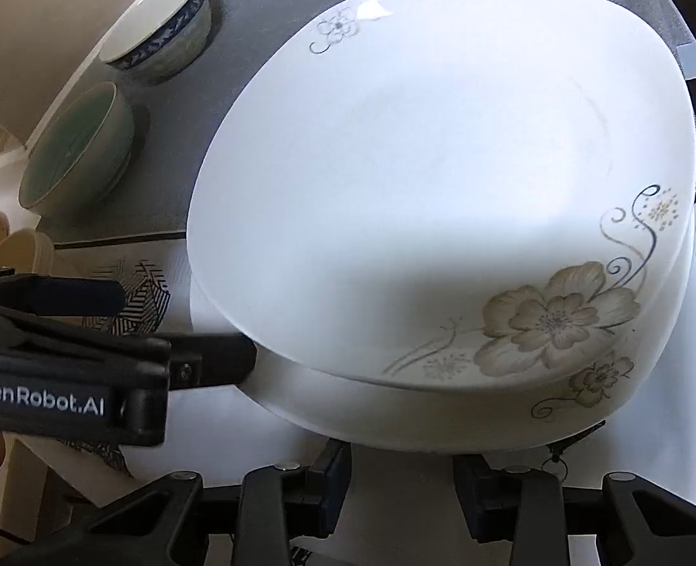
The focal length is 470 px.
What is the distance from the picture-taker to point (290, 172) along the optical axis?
0.184 metres

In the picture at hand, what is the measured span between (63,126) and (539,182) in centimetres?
38.9

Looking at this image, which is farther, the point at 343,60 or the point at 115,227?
the point at 115,227

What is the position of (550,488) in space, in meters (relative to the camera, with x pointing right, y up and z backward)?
(0.039, -0.040, -0.080)

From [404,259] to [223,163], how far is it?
0.262 ft

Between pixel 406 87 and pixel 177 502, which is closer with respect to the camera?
pixel 177 502

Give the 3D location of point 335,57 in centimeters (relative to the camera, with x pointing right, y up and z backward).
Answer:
(-0.8, 9.7, -18.9)

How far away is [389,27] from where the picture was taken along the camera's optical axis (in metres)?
0.184

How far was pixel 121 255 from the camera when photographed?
0.970ft

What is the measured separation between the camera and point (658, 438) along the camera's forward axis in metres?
0.123

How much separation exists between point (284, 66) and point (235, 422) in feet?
0.484

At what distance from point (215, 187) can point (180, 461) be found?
111mm

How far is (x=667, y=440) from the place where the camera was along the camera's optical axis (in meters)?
0.123

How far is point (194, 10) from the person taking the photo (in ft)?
1.116

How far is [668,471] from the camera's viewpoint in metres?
0.119

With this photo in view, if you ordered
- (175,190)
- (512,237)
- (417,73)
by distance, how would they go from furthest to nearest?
1. (175,190)
2. (417,73)
3. (512,237)

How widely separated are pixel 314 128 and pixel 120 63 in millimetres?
271

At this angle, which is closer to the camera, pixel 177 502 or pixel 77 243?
pixel 177 502

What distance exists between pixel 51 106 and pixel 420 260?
0.433m

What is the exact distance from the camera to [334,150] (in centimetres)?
18.9

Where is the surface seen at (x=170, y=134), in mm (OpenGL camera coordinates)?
(-141, 118, -342)

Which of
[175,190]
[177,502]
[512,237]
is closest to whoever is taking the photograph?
[177,502]

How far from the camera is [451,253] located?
15.9cm
